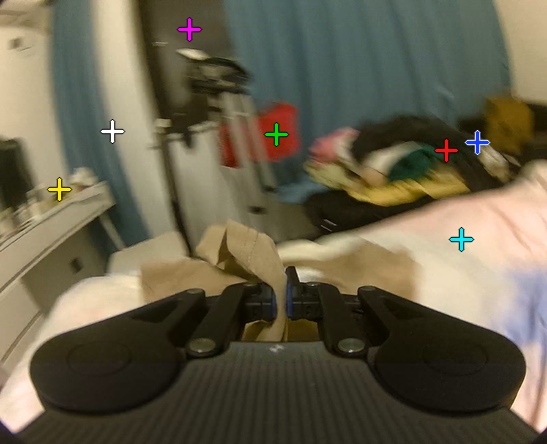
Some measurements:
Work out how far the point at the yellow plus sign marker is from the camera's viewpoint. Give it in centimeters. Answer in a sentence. The point at the yellow plus sign marker sits about 124.9 cm away.
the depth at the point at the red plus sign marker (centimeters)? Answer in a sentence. The point at the red plus sign marker sits about 81.0 cm away.
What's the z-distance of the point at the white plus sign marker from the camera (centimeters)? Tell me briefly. Close to 138.2 cm.
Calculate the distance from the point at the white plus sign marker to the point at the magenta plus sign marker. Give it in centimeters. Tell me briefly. About 83.8 cm.
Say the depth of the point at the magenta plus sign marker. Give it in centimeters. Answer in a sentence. The depth is 123.3 cm.
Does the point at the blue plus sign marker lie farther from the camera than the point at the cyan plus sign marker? yep
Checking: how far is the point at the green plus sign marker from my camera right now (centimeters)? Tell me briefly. 94.1 cm or so.
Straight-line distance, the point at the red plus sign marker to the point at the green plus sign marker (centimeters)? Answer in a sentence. The distance is about 67.6 cm.
